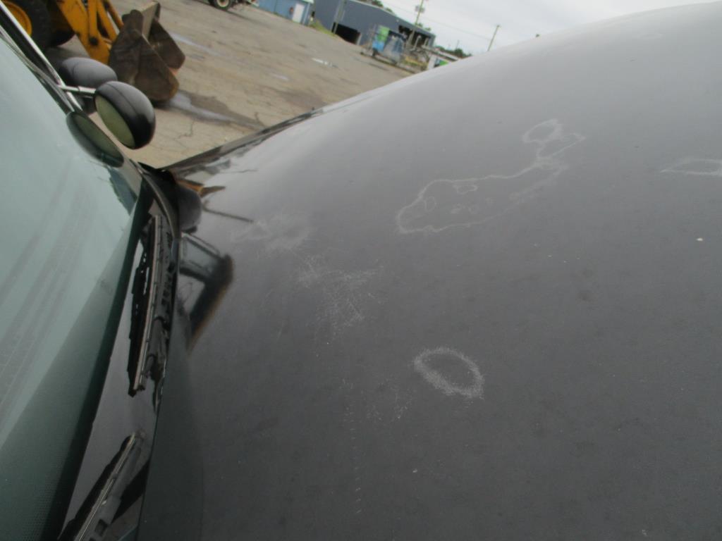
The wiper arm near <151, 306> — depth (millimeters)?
Roughly 1095 mm from the viewpoint.

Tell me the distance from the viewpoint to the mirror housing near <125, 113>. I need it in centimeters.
Looks like 157.1 cm.

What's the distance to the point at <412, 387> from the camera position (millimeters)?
Maybe 870 mm.

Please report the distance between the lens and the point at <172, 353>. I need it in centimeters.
Depth: 104.4 cm.

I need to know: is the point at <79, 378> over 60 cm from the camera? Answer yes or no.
Yes.

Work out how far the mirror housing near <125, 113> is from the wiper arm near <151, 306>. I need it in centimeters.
Best guess: 70.2 cm.

